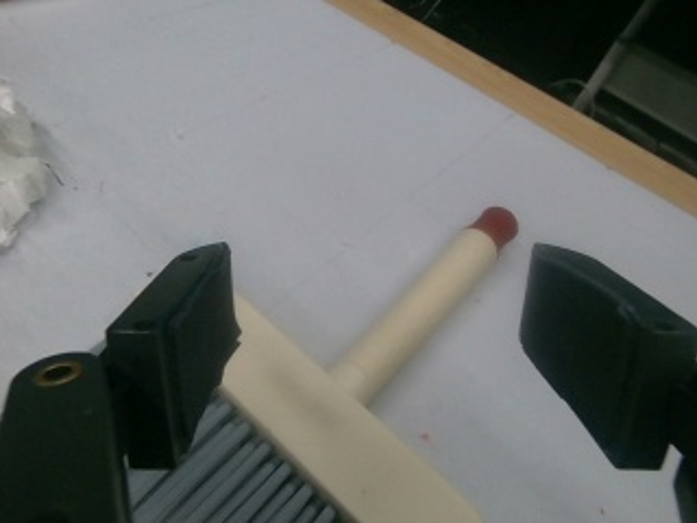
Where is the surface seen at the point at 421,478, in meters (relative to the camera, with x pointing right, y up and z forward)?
(0.026, -0.077, 0.168)

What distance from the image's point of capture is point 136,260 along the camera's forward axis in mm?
212

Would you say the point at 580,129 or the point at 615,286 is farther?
the point at 580,129

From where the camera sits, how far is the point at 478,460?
188mm

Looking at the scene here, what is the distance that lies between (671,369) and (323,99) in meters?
0.29

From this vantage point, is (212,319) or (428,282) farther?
(428,282)

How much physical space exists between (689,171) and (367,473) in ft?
5.45

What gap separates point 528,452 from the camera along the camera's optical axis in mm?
195

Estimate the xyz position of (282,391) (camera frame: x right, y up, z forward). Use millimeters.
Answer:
(-25, -48, 176)

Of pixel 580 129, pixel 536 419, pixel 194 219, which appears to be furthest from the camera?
pixel 580 129

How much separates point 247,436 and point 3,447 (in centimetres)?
12.0

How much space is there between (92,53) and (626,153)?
412mm

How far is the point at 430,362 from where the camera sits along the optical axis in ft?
0.69

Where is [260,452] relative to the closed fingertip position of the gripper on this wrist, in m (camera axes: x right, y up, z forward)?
(-0.037, -0.059, 0.049)

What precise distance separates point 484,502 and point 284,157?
0.20 meters

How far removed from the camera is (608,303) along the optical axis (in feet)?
0.25

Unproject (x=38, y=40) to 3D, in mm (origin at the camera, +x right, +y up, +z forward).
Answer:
(-200, 142, 299)

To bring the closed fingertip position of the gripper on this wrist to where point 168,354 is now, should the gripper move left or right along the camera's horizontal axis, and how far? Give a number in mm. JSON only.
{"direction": "left", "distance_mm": 33}

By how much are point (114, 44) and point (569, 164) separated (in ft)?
1.06

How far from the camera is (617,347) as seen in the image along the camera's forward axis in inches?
2.91

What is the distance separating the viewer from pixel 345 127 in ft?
1.01

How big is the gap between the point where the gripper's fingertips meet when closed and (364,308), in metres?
0.11

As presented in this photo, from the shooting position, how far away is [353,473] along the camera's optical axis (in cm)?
16.3

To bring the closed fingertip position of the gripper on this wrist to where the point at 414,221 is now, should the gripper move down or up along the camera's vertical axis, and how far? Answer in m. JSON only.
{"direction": "up", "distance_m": 0.029}

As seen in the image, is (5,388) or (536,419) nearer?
(5,388)

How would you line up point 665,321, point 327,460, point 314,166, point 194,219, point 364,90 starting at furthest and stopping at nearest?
point 364,90
point 314,166
point 194,219
point 327,460
point 665,321

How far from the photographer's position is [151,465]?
0.07m
